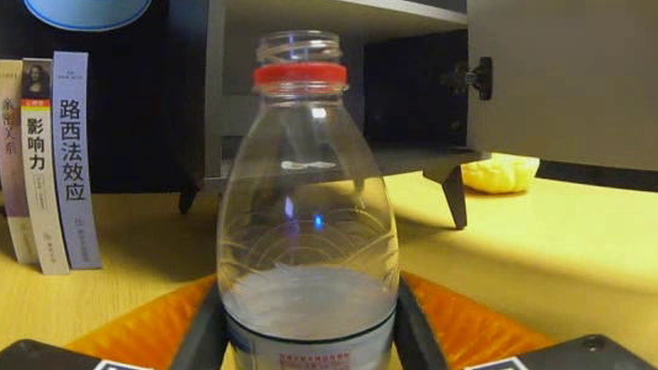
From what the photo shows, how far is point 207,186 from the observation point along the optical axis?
34.3cm

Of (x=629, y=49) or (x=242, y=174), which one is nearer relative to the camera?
(x=242, y=174)

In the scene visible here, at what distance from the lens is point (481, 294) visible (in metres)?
0.395

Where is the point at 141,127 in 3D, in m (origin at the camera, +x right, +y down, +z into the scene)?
(-0.359, -0.110, 0.686)

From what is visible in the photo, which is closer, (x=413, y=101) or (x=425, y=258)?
(x=425, y=258)

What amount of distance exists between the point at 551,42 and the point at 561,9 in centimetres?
4.6

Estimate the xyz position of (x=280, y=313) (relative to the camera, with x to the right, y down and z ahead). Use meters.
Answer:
(-0.013, 0.042, 0.106)

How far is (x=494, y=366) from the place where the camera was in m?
0.081

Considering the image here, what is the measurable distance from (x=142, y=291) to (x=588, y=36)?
22.25 inches

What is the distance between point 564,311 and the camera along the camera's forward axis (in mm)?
336

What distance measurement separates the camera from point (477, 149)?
508mm

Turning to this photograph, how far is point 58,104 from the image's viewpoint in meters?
0.303

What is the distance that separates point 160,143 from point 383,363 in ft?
2.303

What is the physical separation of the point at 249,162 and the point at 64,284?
0.375 m

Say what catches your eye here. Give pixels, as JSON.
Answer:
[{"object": "clear bottle", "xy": [309, 221]}]

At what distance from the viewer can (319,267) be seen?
10.4 cm

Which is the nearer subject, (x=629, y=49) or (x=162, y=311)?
(x=162, y=311)

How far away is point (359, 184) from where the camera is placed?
0.107 m
